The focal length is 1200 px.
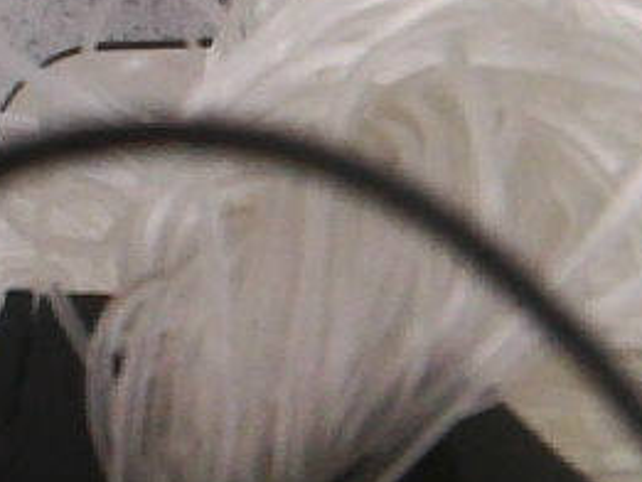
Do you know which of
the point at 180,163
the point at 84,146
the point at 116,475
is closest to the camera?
the point at 116,475

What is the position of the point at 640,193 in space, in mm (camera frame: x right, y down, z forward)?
(31, -5, 123)

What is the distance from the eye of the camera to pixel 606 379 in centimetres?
11.9

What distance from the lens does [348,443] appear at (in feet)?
0.315

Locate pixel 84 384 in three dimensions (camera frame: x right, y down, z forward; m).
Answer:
(-0.019, 0.012, 0.098)

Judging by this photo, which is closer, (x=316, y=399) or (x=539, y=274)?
(x=316, y=399)

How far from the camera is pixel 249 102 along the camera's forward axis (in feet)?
0.410

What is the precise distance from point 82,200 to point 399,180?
4.4 centimetres

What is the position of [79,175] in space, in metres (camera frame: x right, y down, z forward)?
(-0.029, -0.008, 0.141)

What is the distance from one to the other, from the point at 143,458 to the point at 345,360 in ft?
0.058

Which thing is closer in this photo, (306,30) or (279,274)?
(279,274)

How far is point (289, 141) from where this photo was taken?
0.390 feet

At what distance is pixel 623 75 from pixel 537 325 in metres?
0.030

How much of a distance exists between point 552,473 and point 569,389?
29mm

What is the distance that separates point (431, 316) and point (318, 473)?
1.6 cm

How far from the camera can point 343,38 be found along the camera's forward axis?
12.6 cm

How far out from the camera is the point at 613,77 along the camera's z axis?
0.410 ft

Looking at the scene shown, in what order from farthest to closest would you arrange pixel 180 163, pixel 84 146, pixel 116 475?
pixel 84 146, pixel 180 163, pixel 116 475

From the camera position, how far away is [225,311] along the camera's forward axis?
3.98 inches

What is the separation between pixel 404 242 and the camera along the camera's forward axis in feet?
0.339

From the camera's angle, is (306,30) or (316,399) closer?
(316,399)

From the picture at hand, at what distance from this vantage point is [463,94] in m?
0.123
